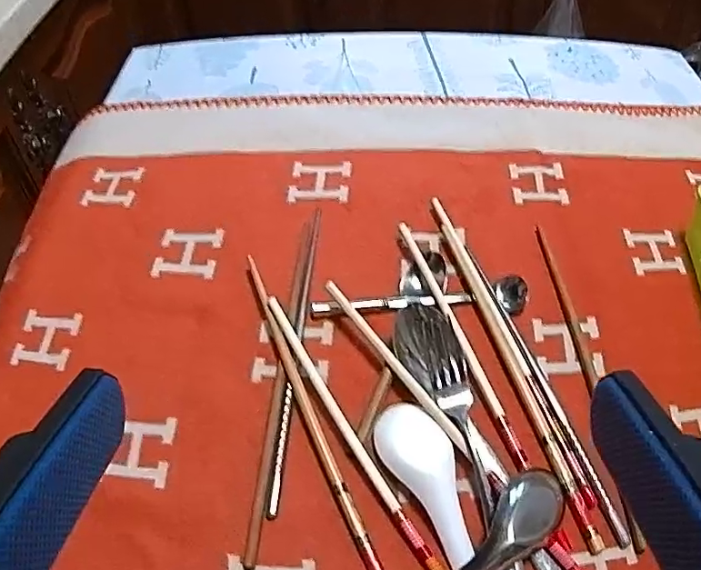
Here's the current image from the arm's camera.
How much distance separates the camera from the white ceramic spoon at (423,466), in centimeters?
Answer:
approximately 28.5 cm
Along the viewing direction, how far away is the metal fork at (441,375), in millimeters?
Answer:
approximately 318 mm
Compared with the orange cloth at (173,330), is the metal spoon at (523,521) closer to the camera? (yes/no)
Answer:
yes
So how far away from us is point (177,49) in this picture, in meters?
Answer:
approximately 0.574 m
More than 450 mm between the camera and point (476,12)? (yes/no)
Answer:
yes
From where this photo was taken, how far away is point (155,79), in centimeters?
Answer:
approximately 53.7 cm
